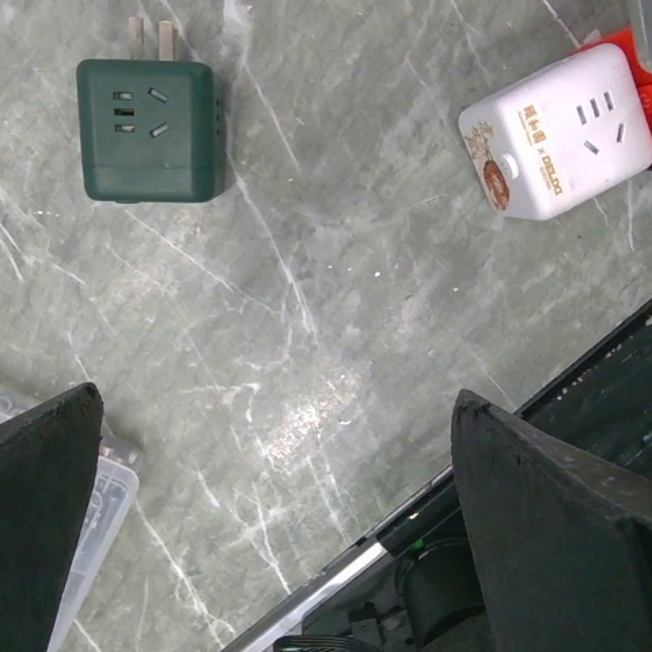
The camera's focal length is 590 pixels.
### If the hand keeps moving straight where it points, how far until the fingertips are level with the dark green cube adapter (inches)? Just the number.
5.6

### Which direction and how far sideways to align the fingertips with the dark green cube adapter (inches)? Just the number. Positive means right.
-2.2

